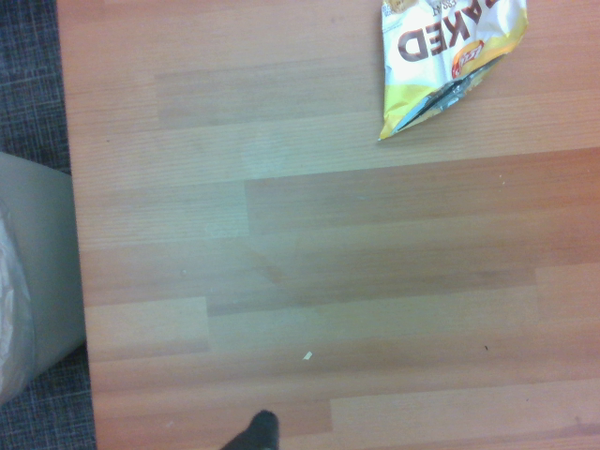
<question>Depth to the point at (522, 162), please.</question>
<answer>Looks like 440 mm.</answer>
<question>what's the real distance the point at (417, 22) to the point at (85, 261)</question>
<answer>About 308 mm.</answer>
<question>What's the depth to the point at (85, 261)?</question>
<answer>Estimated at 446 mm.</answer>
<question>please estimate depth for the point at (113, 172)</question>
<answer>443 mm.</answer>
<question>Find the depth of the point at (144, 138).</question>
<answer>About 442 mm.</answer>
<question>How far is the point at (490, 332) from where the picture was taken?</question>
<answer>Estimated at 442 mm.</answer>
